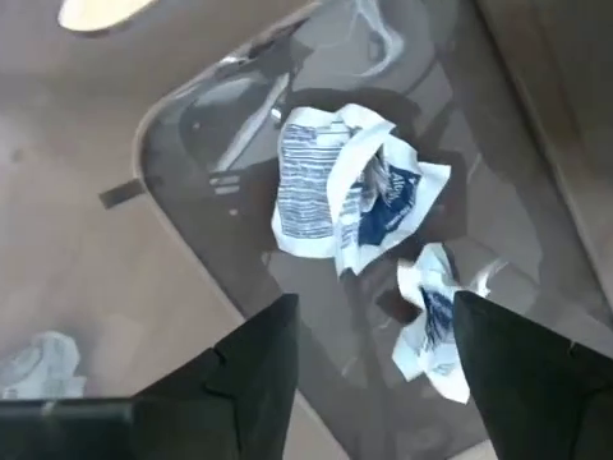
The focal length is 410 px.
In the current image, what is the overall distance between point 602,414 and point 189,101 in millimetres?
127

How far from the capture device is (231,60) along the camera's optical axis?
0.127 metres

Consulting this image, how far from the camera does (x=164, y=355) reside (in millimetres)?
158

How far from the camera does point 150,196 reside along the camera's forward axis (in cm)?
14.0

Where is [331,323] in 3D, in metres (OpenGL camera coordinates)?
(0.009, -0.035, -0.153)

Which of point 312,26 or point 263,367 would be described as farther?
point 312,26

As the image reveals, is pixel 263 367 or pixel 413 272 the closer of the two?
pixel 263 367

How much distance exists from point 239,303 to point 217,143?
0.185ft

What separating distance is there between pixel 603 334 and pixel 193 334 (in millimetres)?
158

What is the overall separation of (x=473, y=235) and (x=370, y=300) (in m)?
0.043

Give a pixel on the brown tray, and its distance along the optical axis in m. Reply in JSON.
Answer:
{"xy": [179, 141], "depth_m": 0.134}

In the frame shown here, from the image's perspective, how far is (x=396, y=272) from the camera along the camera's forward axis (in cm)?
14.5

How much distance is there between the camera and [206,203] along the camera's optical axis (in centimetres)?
14.0

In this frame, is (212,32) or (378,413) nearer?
(212,32)

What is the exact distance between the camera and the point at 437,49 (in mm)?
125

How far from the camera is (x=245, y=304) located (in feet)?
0.495

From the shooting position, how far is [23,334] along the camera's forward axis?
155mm

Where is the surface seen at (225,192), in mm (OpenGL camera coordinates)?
(-26, 12, -139)
